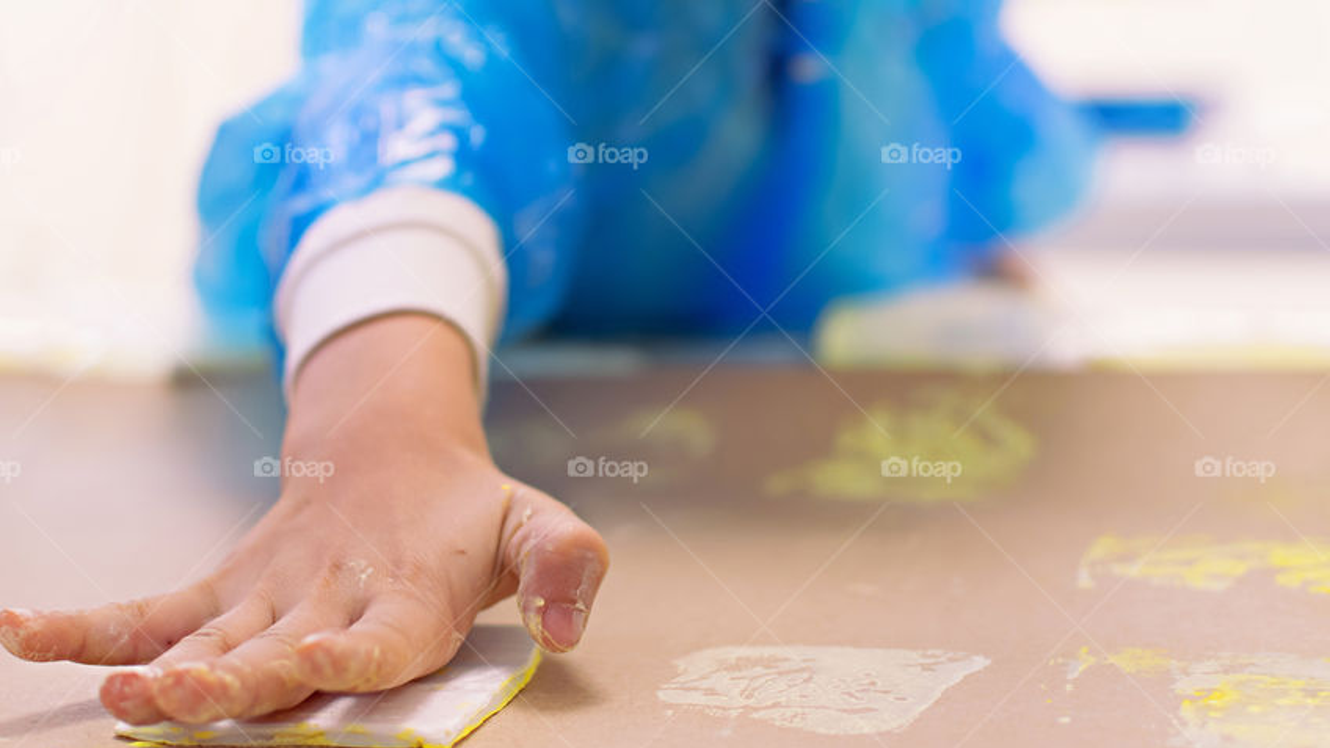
The white shirt cuff at (394, 272): how wide in centimeters?
Answer:
6.1
What's the spatial distance between the paper sheet under hand at (388, 709) and the white shirt cuff at (394, 272) in centimeters?
Answer:
14.6
